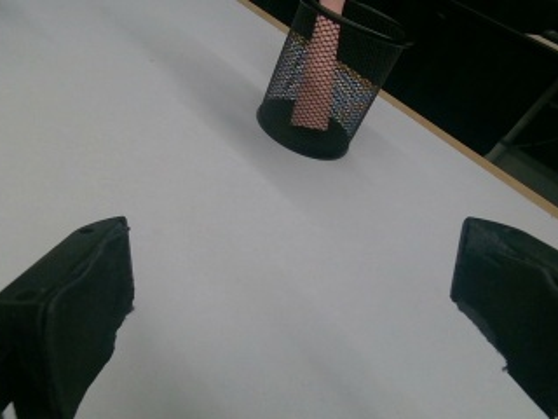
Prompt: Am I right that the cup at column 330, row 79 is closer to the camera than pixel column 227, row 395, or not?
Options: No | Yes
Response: No

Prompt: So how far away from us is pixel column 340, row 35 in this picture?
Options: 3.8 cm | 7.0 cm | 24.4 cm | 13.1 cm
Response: 24.4 cm

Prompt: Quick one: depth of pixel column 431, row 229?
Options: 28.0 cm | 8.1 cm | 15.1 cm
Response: 28.0 cm

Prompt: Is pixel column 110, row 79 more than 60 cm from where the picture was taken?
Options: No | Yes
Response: No

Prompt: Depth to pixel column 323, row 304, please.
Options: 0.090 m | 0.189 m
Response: 0.189 m

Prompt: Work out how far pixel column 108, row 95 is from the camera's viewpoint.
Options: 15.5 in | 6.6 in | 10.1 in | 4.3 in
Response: 10.1 in

